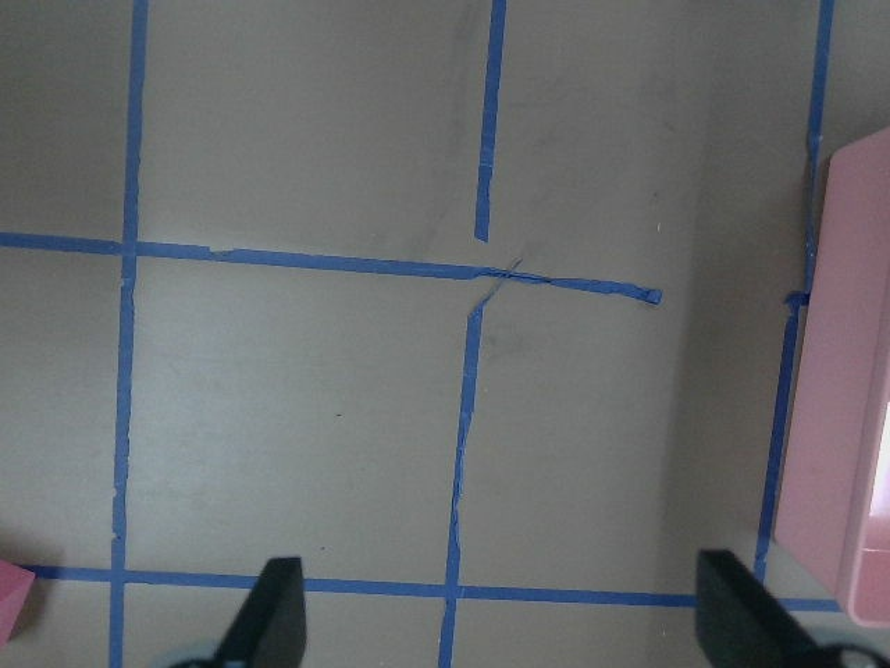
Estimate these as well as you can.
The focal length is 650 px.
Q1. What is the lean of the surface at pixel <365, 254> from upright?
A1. about 90 degrees

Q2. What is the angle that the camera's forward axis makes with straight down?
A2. about 5 degrees

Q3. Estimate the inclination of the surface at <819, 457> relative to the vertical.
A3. about 4 degrees

